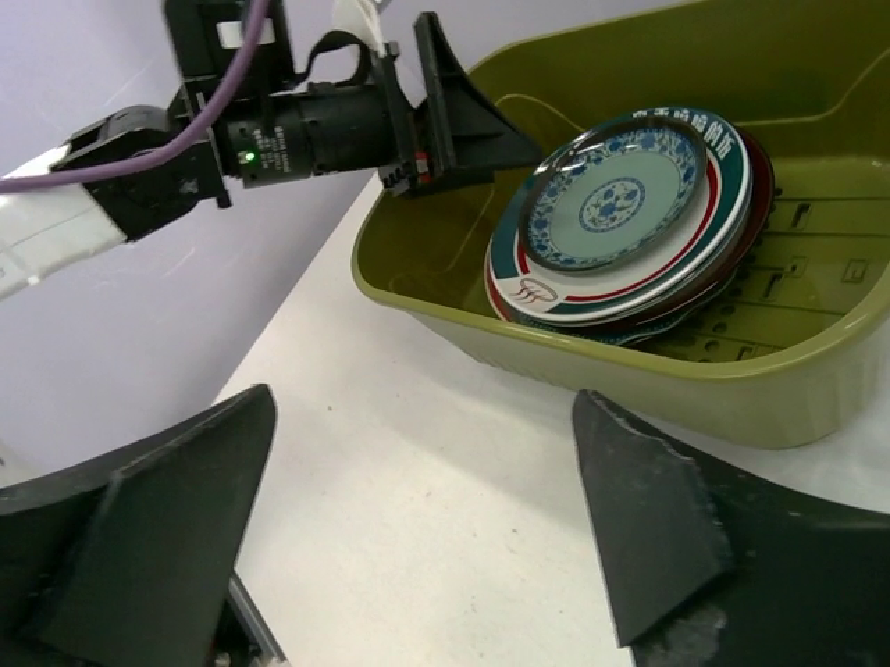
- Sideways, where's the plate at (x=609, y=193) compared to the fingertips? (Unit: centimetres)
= 13.4 right
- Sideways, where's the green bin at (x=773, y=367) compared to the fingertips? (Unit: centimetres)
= 14.5 right
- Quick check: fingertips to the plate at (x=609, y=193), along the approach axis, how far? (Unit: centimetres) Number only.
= 28.0
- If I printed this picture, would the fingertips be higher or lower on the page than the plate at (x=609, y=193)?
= lower
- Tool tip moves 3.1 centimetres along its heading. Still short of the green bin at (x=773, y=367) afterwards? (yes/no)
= yes
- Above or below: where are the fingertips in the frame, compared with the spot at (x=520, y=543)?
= above
